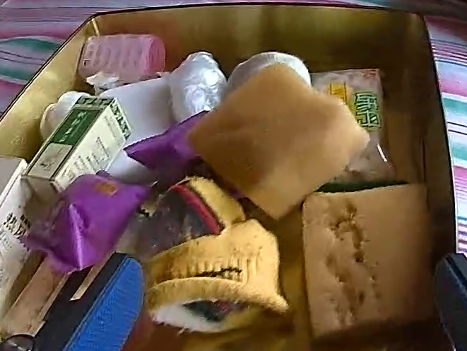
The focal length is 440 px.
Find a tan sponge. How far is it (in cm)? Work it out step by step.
Pixel: (279, 138)
Edges: (228, 182), (327, 95)
Apparent size = sqrt((327 - 228)**2 + (182 - 95)**2) = 132 px
Physical size ~ 5.9 cm
Depth = focal length * physical size / apparent size = 440 * 5.9 / 132 = 19.7 cm
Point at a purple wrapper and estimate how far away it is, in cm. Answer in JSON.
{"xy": [83, 228], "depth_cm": 17.5}
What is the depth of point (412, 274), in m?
0.168
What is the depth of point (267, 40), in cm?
32.1
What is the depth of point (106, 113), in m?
0.223
